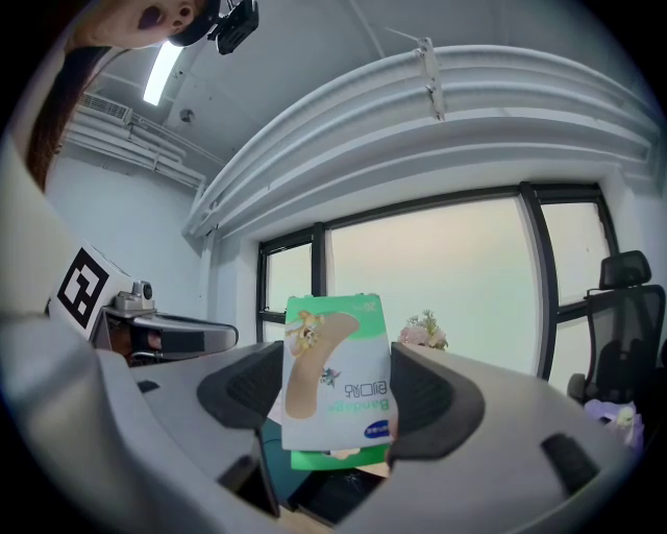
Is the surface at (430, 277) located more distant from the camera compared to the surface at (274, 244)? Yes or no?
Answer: no
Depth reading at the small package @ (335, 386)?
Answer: Looks like 0.3 ft.
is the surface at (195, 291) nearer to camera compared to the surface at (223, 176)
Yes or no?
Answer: no
